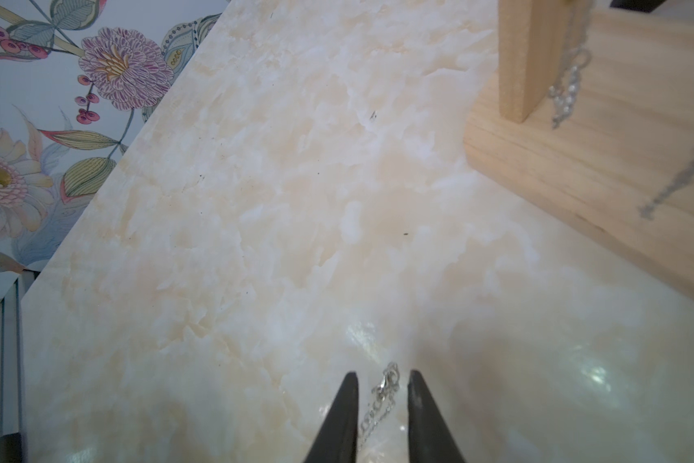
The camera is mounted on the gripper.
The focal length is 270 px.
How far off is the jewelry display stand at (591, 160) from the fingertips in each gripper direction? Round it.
right: 8 cm / up: 6 cm / forward: 5 cm
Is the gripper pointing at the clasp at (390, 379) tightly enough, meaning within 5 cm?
yes
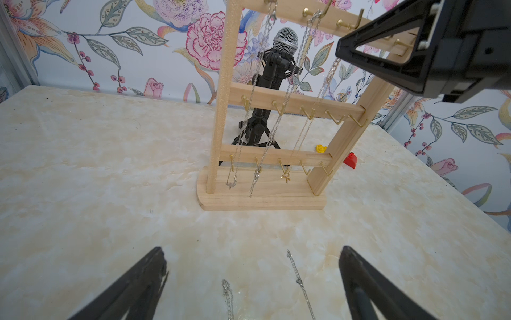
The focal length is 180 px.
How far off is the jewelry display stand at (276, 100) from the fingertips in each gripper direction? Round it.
right: 3 cm / up: 4 cm / forward: 17 cm
